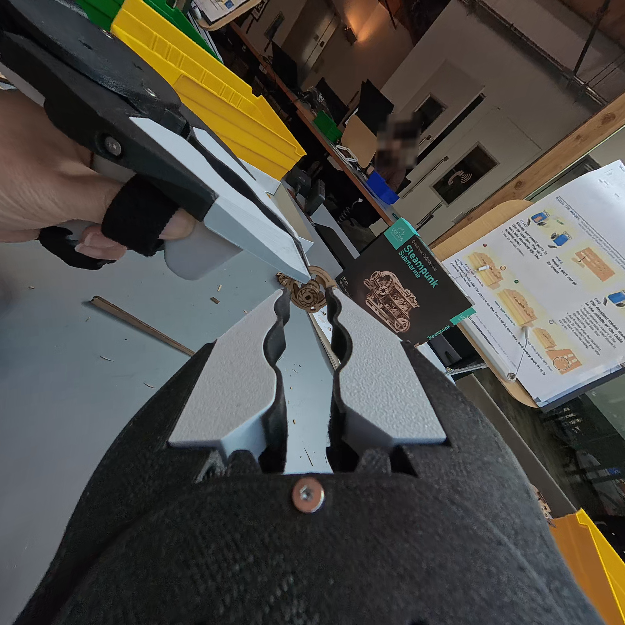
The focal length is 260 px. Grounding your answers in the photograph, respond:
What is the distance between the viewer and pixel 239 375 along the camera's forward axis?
8.1 centimetres

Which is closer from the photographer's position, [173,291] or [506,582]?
[506,582]

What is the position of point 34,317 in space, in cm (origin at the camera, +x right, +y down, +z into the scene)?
(-18.8, 0.4, 17.7)

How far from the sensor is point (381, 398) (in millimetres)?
74

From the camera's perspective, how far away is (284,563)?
0.138 ft

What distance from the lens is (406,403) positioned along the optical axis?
7.2cm

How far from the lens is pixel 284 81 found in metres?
2.138

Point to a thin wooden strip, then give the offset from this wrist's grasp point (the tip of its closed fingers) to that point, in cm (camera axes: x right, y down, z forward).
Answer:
(139, 324), offset (-14.2, 2.3, 6.4)

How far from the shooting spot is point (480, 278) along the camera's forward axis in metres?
0.495

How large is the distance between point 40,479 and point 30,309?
0.110 meters

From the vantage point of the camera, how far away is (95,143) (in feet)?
0.304

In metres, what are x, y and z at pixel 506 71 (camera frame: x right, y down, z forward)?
(2.657, -3.308, 3.594)

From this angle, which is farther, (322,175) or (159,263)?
(322,175)

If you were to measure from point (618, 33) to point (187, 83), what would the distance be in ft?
15.924

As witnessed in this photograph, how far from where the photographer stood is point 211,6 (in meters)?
0.840

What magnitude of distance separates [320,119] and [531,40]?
3209 mm

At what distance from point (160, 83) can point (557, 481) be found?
525.7 centimetres

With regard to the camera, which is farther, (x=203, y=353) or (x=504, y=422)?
(x=504, y=422)
